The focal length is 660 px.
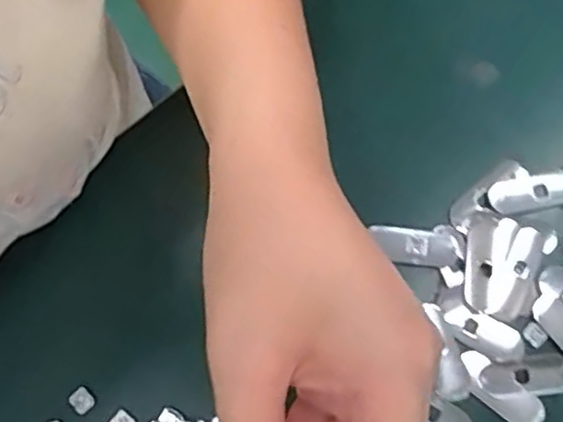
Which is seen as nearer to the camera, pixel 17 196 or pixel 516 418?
pixel 17 196

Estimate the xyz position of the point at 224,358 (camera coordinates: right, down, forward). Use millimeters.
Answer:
(-16, 42, 186)

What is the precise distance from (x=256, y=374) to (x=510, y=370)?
0.195 meters

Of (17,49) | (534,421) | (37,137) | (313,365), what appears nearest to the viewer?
(313,365)

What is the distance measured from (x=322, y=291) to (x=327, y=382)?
0.025 meters

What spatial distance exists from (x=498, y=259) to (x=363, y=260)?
0.176m

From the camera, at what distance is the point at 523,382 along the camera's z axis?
32.8 cm

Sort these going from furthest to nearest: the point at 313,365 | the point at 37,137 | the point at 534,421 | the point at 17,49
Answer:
the point at 534,421, the point at 37,137, the point at 17,49, the point at 313,365

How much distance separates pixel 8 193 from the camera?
275 millimetres

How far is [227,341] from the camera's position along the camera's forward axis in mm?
187

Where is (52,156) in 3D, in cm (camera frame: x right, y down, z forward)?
(-9.4, -2.2, 28.3)

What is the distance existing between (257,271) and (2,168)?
5.11 inches

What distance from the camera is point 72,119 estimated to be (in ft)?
0.930

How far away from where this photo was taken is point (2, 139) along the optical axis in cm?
25.4

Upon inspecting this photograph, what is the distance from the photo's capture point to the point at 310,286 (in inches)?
7.17

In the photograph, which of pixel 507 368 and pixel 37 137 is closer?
pixel 37 137

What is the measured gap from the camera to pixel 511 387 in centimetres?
32.7

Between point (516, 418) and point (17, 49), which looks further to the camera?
point (516, 418)

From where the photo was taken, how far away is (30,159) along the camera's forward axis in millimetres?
272

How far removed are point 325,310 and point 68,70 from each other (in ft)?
0.515

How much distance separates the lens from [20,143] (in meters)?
0.262

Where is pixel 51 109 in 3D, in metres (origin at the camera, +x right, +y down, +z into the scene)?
(-0.089, -0.039, 0.267)
